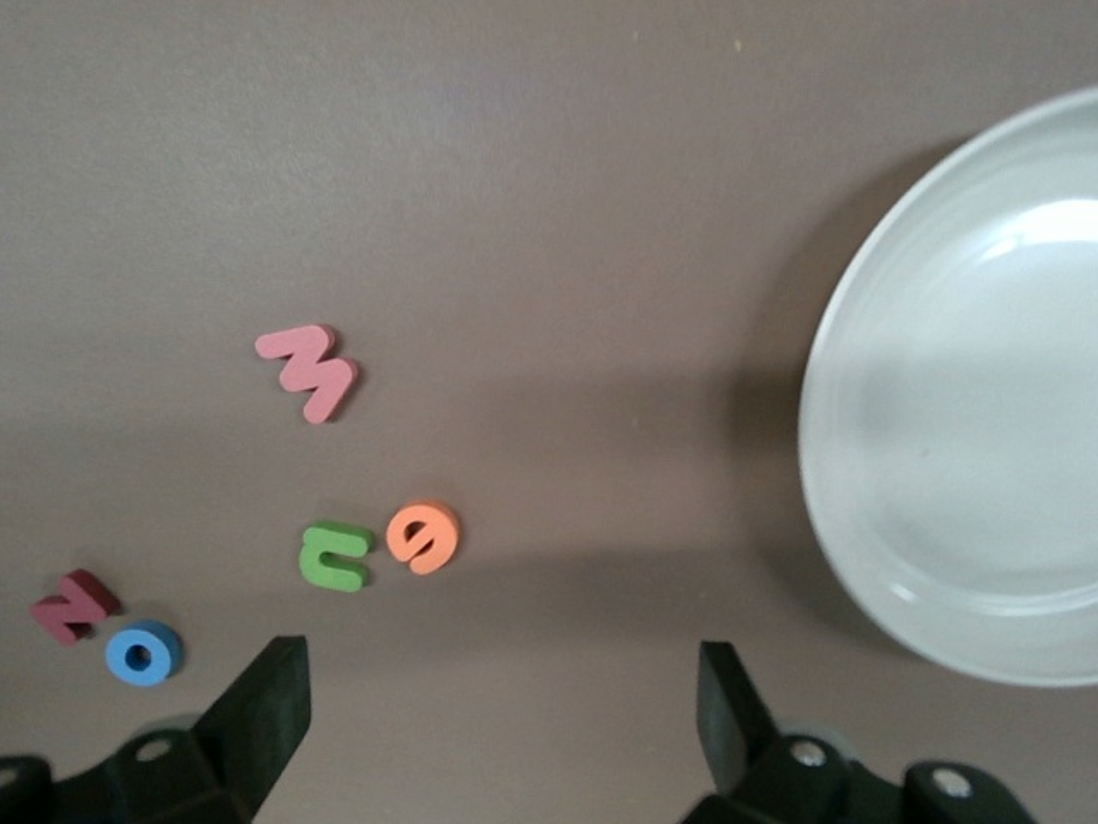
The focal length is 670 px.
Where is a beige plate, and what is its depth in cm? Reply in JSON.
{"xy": [858, 342], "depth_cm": 22.4}
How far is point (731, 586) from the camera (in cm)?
25.5
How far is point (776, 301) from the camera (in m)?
0.233
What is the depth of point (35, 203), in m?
0.229
